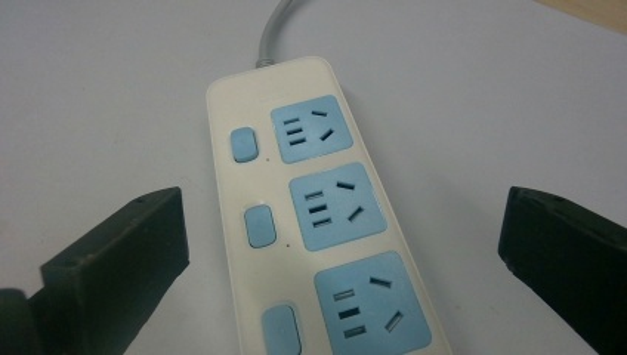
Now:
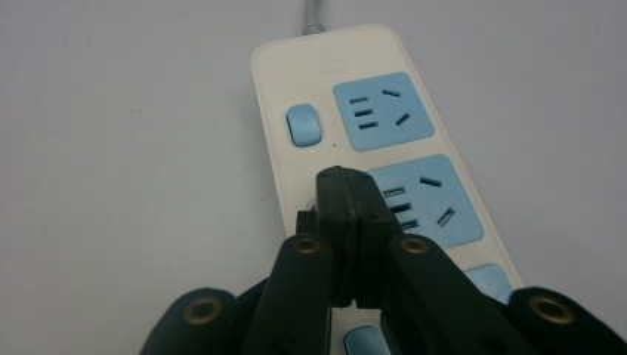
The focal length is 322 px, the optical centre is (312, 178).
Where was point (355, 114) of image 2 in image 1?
[287, 133]
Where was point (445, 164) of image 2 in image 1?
[360, 170]
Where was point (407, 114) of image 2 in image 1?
[331, 130]
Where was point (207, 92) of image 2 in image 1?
[178, 121]
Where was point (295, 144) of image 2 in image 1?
[235, 160]
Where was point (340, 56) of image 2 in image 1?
[279, 85]
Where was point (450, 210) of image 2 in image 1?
[360, 208]
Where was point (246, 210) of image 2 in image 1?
[205, 220]
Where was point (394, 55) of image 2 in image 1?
[324, 81]
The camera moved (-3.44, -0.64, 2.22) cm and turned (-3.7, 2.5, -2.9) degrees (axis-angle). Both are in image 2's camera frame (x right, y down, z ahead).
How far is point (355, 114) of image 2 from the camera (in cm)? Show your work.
In image 1: (287, 133)
Lens distortion: small
Corrected for the turn = (287, 133) rotated by (3.7, -2.5, 2.9) degrees = (275, 110)
Disparity in x = 275 - 355 = -80 px
Pixels from centre = 275 - 312 = -37 px
Depth = (focal length · move right - pixels from centre · move ahead) / disparity = (322 · (-3.44) - (-37) · 2.22) / (-80) = (-1107.68 - (-82.14)) / (-80) = -1025.54 / (-80) = 12.8 cm
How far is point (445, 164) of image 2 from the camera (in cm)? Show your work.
In image 1: (360, 170)
Lens distortion: small
Corrected for the turn = (360, 170) rotated by (3.7, -2.5, 2.9) degrees = (347, 151)
Disparity in x = 347 - 445 = -98 px
Pixels from centre = 347 - 312 = 35 px
Depth = (focal length · move right - pixels from centre · move ahead) / disparity = (322 · (-3.44) - 35 · 2.22) / (-98) = (-1107.68 - 77.7) / (-98) = -1185.38 / (-98) = 12.1 cm
